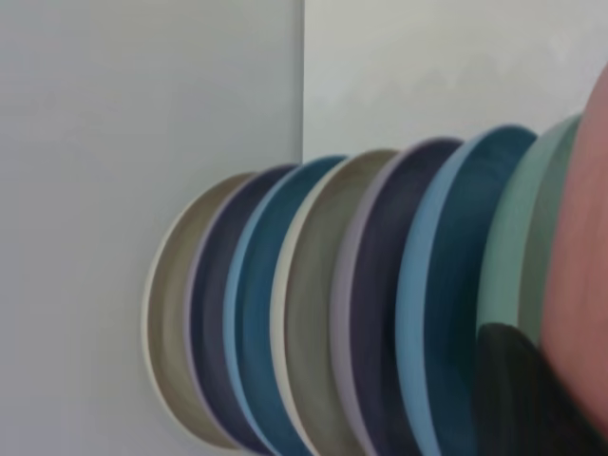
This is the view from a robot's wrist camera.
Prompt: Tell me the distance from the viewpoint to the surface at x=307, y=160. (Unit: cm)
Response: Its depth is about 55.7 cm.

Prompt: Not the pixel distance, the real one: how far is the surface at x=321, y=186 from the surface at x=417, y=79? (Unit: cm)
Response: Just about 21.3 cm.

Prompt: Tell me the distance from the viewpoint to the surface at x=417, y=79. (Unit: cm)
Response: Roughly 48.4 cm from the viewpoint.

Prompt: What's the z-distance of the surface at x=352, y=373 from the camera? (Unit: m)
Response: Maybe 0.269 m.

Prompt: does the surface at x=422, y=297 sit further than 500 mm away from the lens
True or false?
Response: False

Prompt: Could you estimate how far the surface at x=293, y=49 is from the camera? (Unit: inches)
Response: Depth: 22.3 in.

